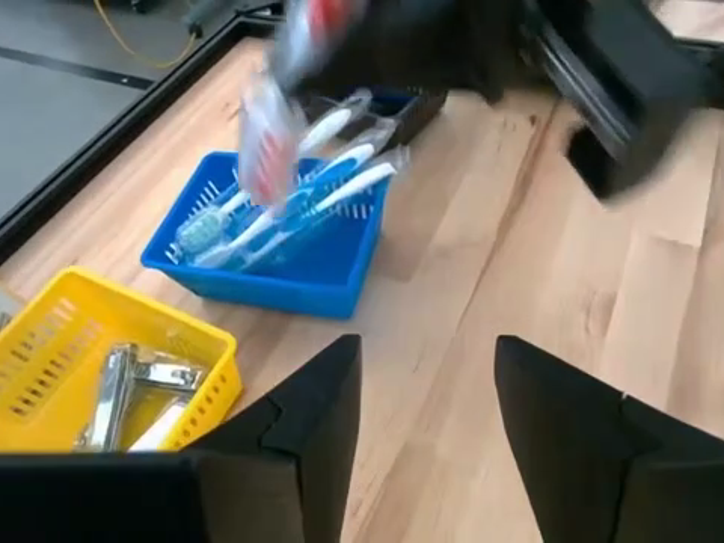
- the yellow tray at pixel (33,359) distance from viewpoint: 32.4 cm
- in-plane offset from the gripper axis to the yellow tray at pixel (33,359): 24.8 cm left and 10.8 cm down
